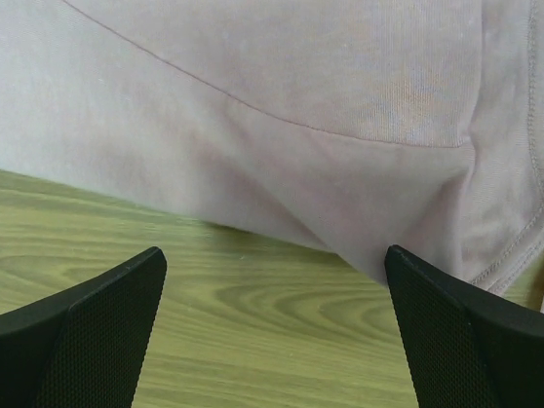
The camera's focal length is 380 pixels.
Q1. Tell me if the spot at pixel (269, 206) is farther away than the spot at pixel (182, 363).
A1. no

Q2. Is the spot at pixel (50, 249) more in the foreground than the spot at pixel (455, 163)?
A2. no

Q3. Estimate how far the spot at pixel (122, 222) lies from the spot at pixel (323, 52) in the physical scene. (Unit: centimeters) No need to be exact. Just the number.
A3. 12

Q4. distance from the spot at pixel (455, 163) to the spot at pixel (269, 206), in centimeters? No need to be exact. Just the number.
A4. 7

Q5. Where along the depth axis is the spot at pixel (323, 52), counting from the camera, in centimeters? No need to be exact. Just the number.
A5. 13

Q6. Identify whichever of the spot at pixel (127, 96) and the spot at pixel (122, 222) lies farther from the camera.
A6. spot at pixel (122, 222)

